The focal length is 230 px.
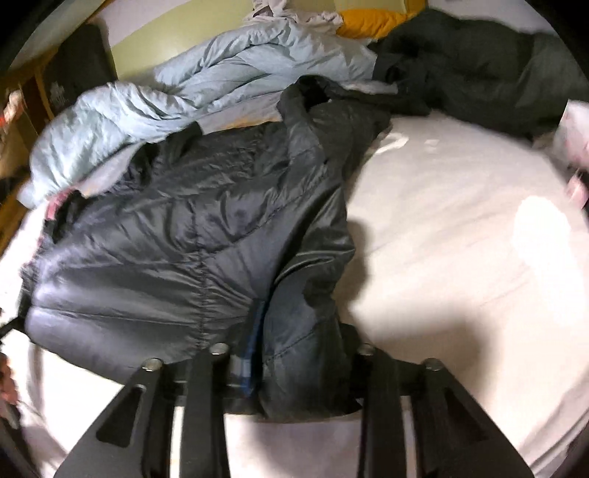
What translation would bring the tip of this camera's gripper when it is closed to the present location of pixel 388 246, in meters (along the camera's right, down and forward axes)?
(0.063, -0.038, 0.015)

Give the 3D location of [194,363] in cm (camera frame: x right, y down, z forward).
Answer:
(-3.5, 4.1, 6.7)

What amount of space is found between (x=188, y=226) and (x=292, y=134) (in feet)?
0.395

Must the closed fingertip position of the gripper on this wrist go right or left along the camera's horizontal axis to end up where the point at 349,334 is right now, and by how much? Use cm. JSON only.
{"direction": "right", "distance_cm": 2.3}

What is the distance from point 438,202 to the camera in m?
0.159

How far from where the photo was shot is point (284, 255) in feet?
0.422

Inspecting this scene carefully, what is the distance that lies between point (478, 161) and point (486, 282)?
0.566 ft

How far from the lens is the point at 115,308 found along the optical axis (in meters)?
0.142

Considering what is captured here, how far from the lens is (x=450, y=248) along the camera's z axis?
129mm

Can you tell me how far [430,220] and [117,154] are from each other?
0.956m

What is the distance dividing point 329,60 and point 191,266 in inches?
25.71

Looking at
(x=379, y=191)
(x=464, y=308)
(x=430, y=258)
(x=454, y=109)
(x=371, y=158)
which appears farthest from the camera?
(x=454, y=109)

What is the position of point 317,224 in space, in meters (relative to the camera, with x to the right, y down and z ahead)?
(0.014, -0.014, 0.134)

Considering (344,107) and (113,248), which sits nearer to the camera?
(113,248)

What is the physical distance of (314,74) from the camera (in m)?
0.506

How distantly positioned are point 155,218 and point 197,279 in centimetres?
9.1

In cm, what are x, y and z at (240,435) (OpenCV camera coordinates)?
(-2.8, 10.0, 8.8)

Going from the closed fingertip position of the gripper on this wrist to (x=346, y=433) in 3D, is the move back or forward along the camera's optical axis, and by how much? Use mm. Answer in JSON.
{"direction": "back", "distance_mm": 48}

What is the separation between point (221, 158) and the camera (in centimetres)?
26.4

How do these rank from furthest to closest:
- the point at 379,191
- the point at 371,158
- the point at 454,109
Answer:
1. the point at 454,109
2. the point at 371,158
3. the point at 379,191

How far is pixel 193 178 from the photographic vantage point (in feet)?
0.793

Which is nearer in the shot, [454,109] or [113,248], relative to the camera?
[113,248]

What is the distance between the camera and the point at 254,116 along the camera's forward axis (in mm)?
428

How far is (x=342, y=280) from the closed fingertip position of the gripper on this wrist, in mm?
34

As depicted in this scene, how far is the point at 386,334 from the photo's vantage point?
4.26 inches

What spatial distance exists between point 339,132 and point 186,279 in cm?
18.5

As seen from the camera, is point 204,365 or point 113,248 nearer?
point 204,365
